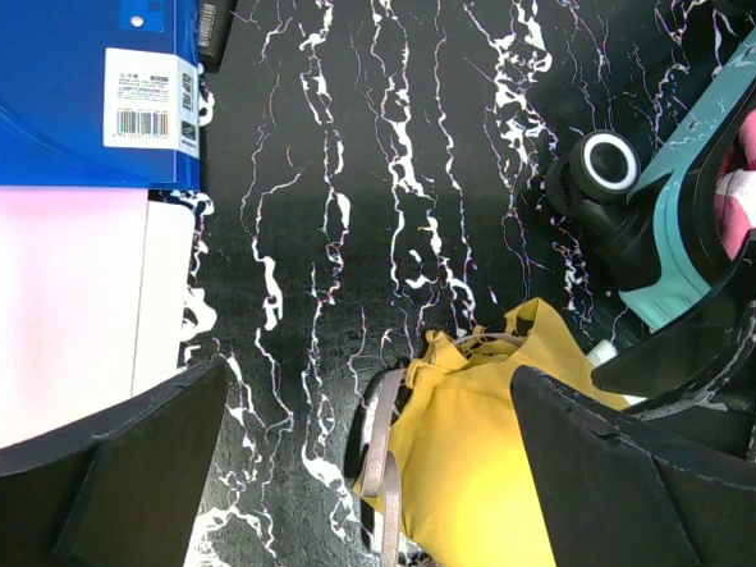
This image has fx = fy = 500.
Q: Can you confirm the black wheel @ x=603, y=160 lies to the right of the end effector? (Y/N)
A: Y
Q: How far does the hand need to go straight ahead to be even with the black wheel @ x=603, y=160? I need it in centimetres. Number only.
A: 24.6
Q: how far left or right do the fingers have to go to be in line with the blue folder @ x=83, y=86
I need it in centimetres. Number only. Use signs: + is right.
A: -18.5
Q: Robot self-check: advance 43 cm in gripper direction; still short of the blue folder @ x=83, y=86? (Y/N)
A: N
